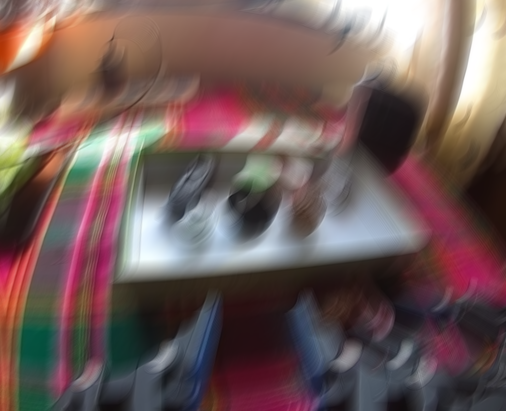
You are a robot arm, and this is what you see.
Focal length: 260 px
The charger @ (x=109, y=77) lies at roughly 34.6 cm from the camera.
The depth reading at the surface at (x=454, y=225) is 29.3 cm.
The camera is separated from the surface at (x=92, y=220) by 19.1 cm.
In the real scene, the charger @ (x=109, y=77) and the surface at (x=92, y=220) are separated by 29.8 cm, point to point.
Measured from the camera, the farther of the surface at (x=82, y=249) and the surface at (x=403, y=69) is the surface at (x=403, y=69).
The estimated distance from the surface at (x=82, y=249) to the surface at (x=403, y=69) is 82.8 cm.
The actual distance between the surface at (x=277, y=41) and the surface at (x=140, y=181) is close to 47.7 cm.
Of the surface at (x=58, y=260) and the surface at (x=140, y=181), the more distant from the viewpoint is the surface at (x=140, y=181).
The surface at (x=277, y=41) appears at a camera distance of 50.2 cm.
